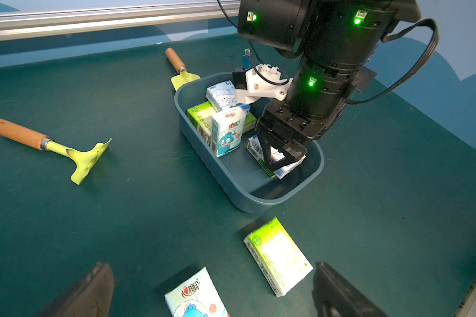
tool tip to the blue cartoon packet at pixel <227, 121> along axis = 22.2 cm
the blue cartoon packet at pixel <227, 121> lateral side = right
